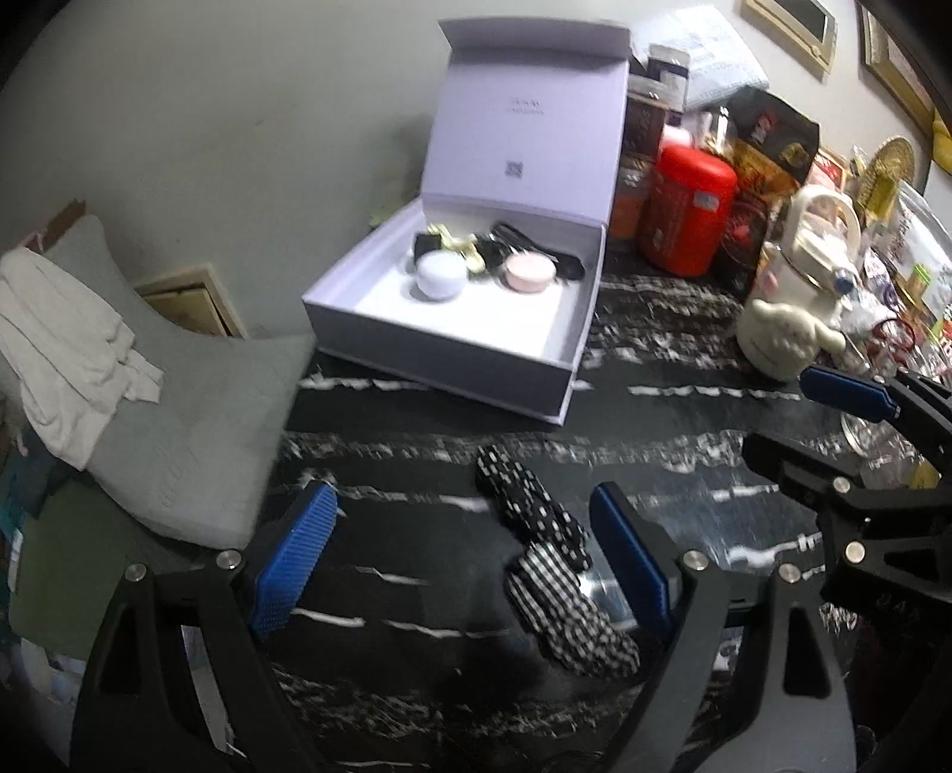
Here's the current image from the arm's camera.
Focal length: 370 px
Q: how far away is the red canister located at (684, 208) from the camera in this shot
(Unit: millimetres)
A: It's roughly 326mm from the lens.
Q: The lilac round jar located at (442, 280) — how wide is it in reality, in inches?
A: Just about 2in.
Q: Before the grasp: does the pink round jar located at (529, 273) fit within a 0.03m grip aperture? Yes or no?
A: no
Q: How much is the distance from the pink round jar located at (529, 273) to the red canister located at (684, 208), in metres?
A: I'd say 0.21m.
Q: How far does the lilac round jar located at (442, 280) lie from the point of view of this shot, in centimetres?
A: Looks like 34cm.
